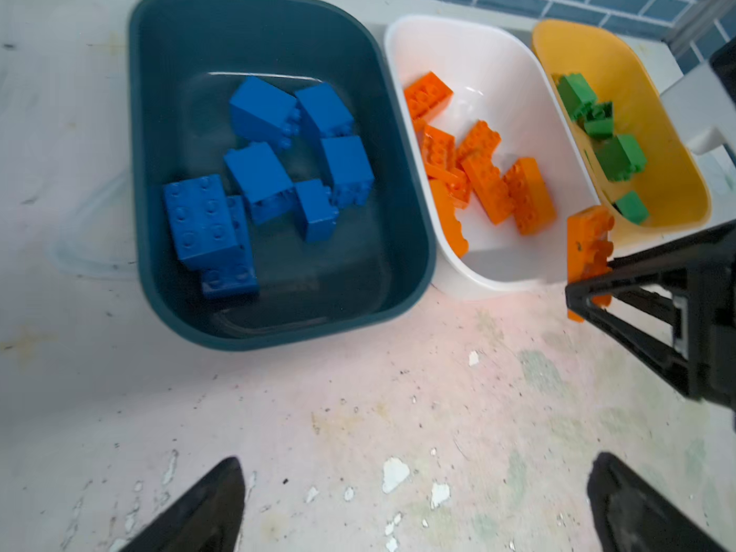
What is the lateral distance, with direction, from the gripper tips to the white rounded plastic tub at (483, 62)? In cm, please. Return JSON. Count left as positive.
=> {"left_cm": -7.4}
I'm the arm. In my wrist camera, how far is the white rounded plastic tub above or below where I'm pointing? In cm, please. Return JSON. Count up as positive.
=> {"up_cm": 9.8}
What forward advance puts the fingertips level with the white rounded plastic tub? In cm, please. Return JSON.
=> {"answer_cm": 34.9}
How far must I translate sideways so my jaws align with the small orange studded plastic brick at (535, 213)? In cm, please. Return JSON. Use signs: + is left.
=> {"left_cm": -11.6}
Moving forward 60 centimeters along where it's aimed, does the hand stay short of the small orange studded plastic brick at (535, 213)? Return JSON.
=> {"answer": false}
